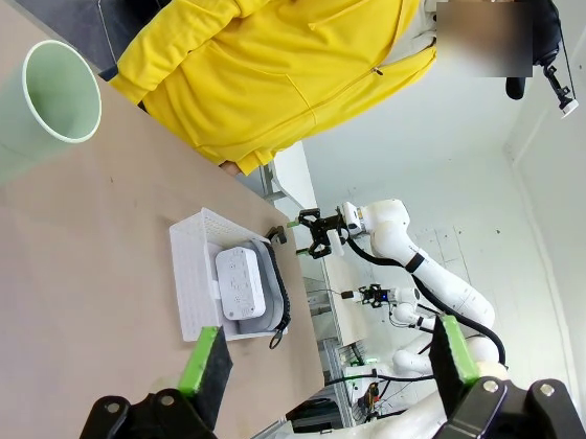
### What's the distance to the cup at [24, 115] from the camera position? Reply in plain English.
Roughly 0.21 m.

### Point [179, 256] — depth? Reply in plain English.
That's 0.60 m.

### What's the range from the camera to point [534, 297]? Reply in plain English.
The camera is 3.08 m from point [534, 297].

